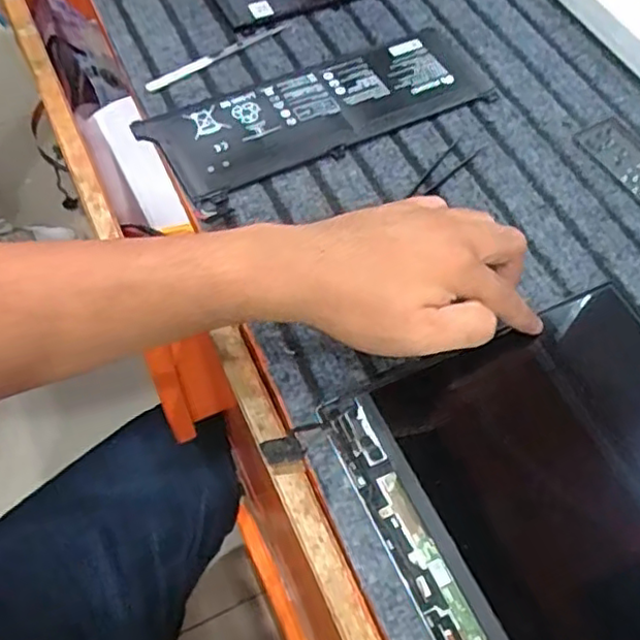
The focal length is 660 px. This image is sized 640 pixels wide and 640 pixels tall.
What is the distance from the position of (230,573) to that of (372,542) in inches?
31.39

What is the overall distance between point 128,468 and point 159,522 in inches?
2.47

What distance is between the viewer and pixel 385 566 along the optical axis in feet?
1.097

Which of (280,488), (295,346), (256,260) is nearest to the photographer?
(256,260)

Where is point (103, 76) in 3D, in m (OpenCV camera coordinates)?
(-0.233, -0.262, 0.727)

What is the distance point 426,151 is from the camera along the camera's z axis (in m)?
0.491

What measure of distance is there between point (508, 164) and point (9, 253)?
344mm

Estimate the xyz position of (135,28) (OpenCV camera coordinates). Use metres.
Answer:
(-0.151, -0.239, 0.554)

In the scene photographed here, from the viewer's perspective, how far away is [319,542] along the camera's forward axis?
0.345 m

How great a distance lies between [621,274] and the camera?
1.441 feet

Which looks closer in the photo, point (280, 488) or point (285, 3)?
point (280, 488)

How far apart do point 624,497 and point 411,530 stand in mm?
607

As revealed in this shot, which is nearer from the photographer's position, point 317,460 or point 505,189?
point 317,460

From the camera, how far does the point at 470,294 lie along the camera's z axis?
1.119 feet

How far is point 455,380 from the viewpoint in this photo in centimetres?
42.0

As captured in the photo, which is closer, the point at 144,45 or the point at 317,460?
the point at 317,460

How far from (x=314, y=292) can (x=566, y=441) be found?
24.75 inches

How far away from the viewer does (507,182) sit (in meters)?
0.483

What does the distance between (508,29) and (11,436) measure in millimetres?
1037

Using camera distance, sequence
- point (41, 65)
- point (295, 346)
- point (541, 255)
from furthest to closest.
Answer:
point (41, 65) → point (541, 255) → point (295, 346)

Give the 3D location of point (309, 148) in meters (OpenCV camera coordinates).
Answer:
(-0.008, -0.124, 0.483)

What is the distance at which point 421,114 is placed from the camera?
0.511 meters

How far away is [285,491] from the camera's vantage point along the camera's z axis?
0.359 m
